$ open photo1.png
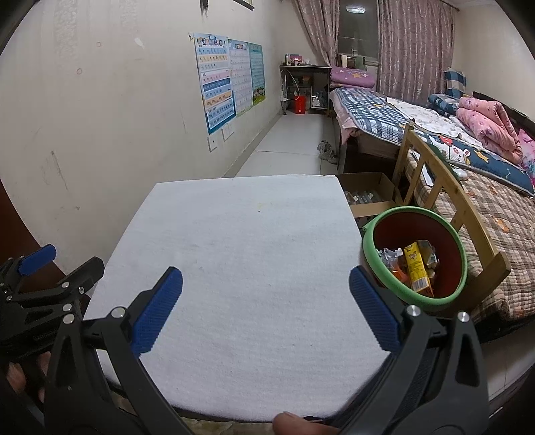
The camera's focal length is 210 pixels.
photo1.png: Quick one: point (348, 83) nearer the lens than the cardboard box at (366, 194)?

no

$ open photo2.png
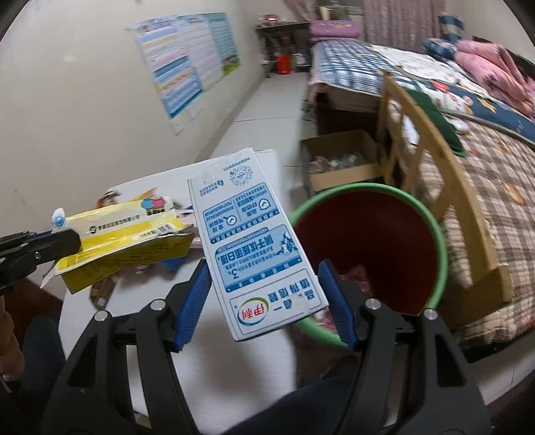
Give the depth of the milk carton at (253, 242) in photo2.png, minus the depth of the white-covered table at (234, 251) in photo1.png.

-26.5 cm

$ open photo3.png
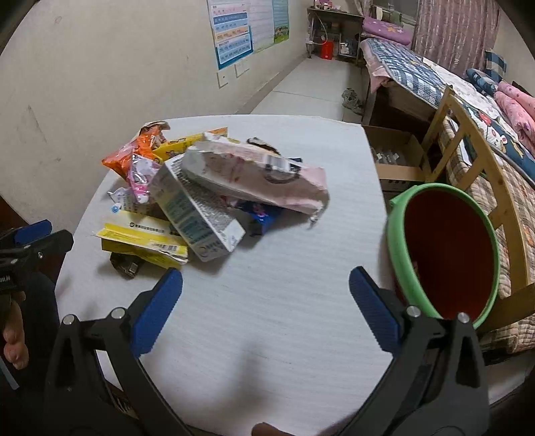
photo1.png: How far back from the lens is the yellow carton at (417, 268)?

33.0 cm

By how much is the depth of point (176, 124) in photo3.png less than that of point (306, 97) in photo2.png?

121.6 cm

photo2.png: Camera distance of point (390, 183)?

63.5 cm

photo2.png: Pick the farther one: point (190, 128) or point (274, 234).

point (190, 128)

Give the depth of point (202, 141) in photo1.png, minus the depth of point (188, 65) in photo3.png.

37.1 cm

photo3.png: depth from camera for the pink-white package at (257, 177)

19.9 cm

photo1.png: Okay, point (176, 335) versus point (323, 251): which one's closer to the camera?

point (176, 335)

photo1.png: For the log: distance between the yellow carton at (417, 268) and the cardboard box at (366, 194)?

68.9 cm

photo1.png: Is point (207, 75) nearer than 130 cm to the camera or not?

yes

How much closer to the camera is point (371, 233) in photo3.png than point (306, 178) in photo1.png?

29.8 cm

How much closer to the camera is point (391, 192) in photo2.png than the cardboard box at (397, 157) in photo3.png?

46.4 cm

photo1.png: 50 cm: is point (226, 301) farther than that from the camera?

no

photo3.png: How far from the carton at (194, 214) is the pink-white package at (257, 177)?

7.2 cm

